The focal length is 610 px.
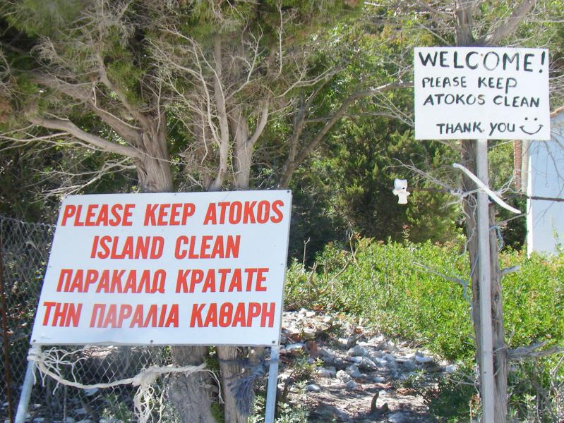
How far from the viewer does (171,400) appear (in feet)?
14.5

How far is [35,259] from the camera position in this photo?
6027mm

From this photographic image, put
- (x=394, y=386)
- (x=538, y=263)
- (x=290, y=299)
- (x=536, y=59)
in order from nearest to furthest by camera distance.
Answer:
(x=536, y=59) → (x=394, y=386) → (x=538, y=263) → (x=290, y=299)

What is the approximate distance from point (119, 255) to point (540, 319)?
426 cm

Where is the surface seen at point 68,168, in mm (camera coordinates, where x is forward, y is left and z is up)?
(5281, 1853, 370)

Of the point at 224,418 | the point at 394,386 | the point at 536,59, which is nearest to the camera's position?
the point at 536,59

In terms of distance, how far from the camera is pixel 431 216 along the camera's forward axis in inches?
651

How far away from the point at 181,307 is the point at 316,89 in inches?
97.7

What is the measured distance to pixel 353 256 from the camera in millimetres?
11930

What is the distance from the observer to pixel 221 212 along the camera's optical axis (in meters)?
4.08

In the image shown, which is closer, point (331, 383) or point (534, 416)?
point (534, 416)

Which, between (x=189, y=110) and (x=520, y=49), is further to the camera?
(x=189, y=110)

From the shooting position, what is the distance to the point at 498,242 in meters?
4.53

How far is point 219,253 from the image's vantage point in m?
3.96

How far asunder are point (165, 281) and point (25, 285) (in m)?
2.99

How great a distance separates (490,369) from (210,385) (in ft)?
6.38

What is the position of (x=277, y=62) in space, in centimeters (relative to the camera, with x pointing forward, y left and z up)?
(443, 3, 108)

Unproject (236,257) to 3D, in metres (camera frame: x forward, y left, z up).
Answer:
(3.90, 0.29, -0.30)

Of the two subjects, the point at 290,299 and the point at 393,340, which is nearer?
the point at 393,340

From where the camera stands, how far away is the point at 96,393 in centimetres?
625

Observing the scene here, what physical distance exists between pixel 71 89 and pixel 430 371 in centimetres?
505

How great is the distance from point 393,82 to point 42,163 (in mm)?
3647

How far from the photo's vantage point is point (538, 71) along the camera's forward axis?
366 cm
